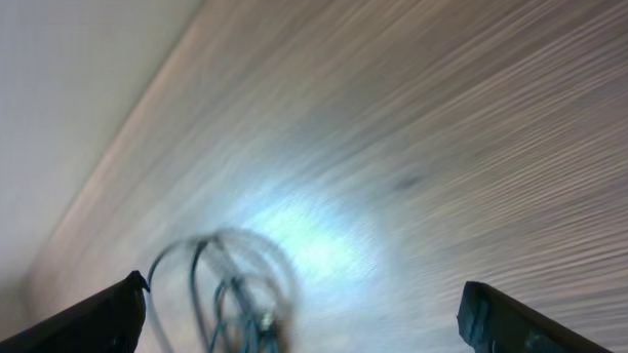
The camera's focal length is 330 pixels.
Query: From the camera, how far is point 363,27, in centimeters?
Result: 26.0
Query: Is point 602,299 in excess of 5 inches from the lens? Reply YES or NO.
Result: YES
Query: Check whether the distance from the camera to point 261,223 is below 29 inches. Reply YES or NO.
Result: YES
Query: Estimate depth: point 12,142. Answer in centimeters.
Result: 42.8
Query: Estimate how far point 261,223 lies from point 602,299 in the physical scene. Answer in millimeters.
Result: 268
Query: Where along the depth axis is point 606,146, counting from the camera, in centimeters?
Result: 18.5
